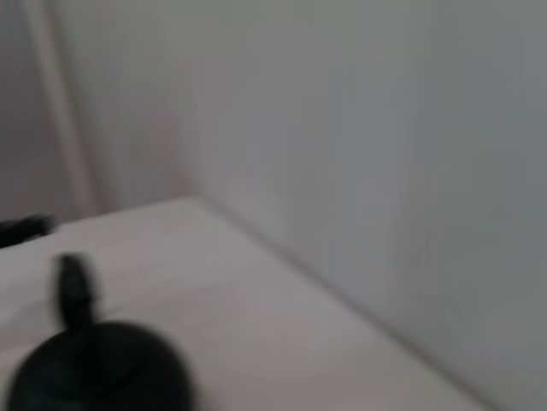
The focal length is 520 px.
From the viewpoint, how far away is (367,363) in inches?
16.60

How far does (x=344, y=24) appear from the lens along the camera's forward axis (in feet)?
1.35

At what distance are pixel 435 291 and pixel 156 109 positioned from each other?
1.713ft

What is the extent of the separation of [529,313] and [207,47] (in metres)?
0.44

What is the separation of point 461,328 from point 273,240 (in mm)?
254

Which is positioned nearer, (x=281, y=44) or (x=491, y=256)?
(x=491, y=256)

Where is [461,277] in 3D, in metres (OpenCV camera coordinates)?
(0.134, 0.052, 0.381)

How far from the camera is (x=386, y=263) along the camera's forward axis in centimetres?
44.5

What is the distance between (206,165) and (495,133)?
432mm

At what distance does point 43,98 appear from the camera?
1074mm

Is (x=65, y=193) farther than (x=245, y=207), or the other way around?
(x=65, y=193)

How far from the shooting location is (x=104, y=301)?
0.52 m

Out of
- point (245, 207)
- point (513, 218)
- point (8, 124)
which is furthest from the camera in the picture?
point (8, 124)

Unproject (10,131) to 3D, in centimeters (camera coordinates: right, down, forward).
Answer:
(-55.1, -15.4, 107.3)

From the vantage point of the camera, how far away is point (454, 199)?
1.207 ft

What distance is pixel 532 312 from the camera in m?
0.34

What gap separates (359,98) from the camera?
1.373ft

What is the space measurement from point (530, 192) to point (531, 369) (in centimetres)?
12.5

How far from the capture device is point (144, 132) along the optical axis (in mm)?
847

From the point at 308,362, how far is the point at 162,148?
0.48 m

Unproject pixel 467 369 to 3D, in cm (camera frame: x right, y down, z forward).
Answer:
(14.3, 12.4, 39.9)

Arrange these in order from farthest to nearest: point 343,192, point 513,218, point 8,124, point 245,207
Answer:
1. point 8,124
2. point 245,207
3. point 343,192
4. point 513,218

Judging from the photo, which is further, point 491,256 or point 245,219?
point 245,219
